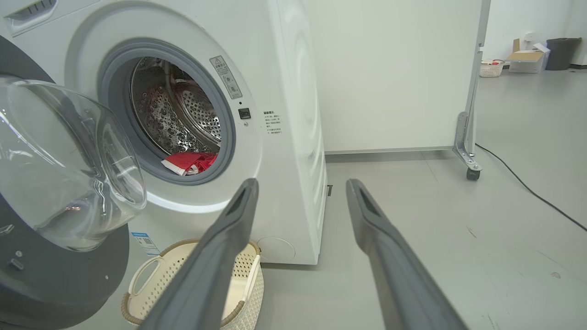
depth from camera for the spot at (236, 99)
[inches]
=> Roughly 15.6 inches.
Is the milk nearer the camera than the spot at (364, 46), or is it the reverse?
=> Not in this picture.
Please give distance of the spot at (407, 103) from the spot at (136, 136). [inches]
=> Roughly 34.7 inches.
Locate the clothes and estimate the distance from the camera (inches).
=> (190, 161), 21.1 inches
